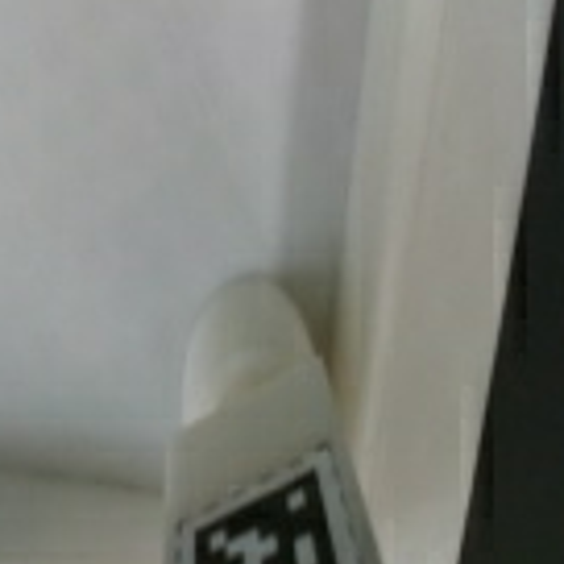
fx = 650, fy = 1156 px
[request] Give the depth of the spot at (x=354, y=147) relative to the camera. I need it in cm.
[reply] I'd say 16cm.
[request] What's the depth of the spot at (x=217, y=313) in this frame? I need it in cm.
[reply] It's roughly 15cm from the lens.
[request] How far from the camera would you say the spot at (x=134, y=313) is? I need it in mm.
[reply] Estimated at 156mm.
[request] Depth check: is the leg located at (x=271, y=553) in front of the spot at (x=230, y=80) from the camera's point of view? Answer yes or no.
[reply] Yes
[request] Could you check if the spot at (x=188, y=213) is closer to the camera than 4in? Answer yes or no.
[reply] No
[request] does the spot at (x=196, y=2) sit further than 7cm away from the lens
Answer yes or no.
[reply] Yes
